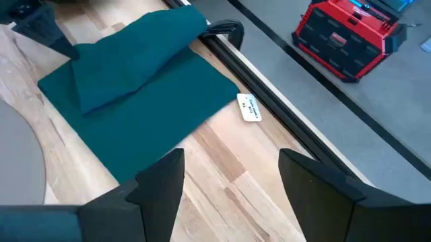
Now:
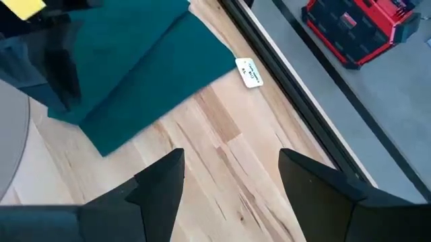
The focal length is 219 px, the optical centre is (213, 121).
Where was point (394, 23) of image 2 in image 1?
[382, 36]
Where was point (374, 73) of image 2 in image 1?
[374, 84]
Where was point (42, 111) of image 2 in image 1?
[56, 174]
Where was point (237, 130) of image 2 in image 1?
[242, 167]
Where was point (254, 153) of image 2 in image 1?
[263, 189]
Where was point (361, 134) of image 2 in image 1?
[375, 146]
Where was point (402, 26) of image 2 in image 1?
[390, 37]
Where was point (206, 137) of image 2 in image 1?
[213, 179]
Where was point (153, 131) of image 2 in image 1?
hidden
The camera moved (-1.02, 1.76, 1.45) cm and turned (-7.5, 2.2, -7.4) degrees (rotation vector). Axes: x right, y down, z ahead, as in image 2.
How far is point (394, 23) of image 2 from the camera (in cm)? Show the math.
In image 1: (382, 36)
Lens distortion: small
With the camera's turn undone = (382, 36) rotated by (7.5, -2.2, 7.4) degrees = (389, 28)
Parallax in x = 389 − 394 = -5 px, too small to triangulate
Depth ≈ 109.2 cm
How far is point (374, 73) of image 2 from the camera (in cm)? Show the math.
In image 1: (374, 84)
Lens distortion: small
With the camera's turn undone = (374, 84) rotated by (7.5, -2.2, 7.4) degrees = (370, 76)
Parallax in x = 370 − 374 = -4 px, too small to triangulate
Depth ≈ 150.4 cm
